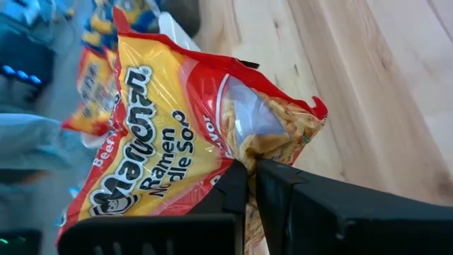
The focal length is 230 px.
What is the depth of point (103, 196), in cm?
11.9
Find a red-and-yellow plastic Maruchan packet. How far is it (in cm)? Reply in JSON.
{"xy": [96, 84], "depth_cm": 33.2}
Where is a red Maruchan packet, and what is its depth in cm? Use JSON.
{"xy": [203, 114], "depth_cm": 11.3}
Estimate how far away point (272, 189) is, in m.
0.075
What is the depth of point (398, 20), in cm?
23.4
